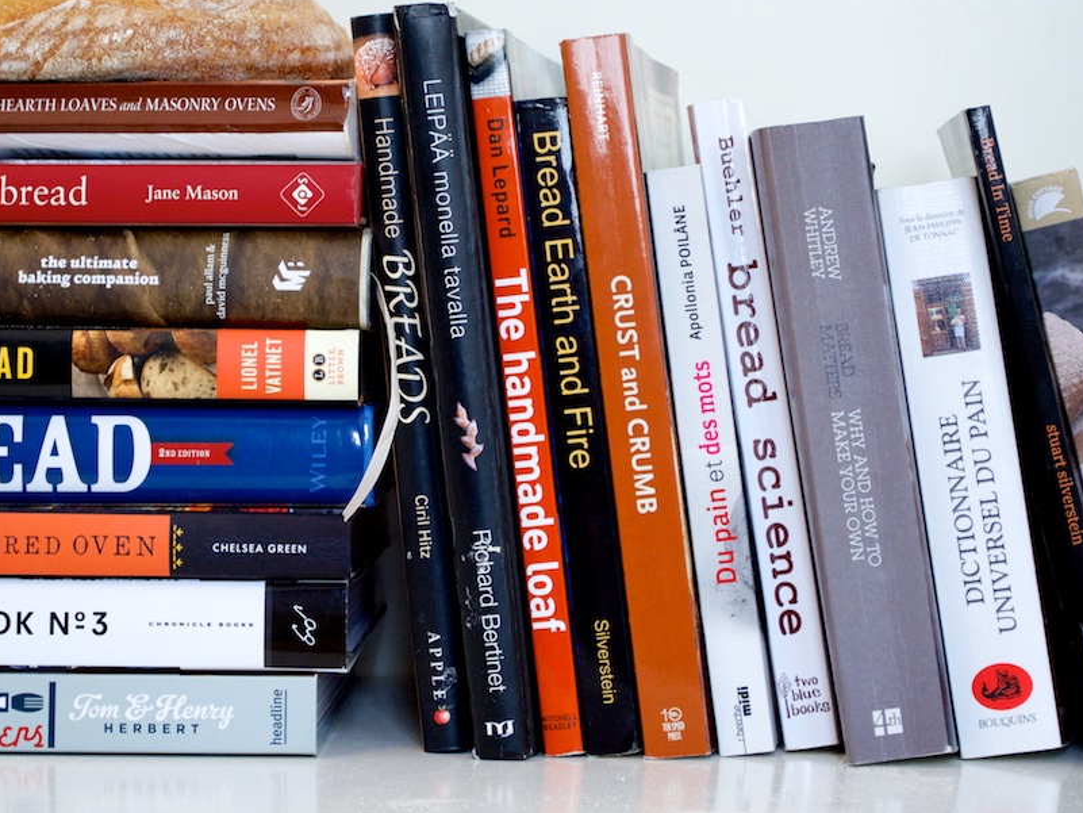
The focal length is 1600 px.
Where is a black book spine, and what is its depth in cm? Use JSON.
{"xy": [468, 384], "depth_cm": 53.9}
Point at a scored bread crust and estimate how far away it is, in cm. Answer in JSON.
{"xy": [73, 2], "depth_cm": 55.7}
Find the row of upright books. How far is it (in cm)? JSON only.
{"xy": [747, 428], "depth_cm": 54.1}
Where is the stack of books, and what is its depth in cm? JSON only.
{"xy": [4, 421], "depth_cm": 53.6}
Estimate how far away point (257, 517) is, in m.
0.527
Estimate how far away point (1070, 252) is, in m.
0.533
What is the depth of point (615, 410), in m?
0.541
